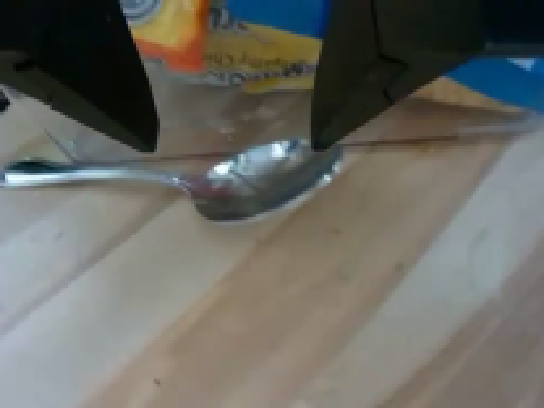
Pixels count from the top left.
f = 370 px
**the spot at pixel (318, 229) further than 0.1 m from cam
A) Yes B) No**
A)

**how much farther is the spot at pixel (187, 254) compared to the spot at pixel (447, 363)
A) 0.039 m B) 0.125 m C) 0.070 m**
A)

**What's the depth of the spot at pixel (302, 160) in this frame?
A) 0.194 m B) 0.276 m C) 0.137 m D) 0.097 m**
C)

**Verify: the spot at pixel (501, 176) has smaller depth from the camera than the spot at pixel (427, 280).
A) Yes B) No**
B)

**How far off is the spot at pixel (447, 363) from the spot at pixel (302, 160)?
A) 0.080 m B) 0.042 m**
A)

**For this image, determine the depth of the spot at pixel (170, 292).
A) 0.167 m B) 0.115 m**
B)

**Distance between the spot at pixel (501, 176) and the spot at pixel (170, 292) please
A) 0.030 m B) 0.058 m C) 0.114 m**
C)

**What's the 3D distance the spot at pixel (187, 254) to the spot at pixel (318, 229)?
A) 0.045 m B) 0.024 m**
A)

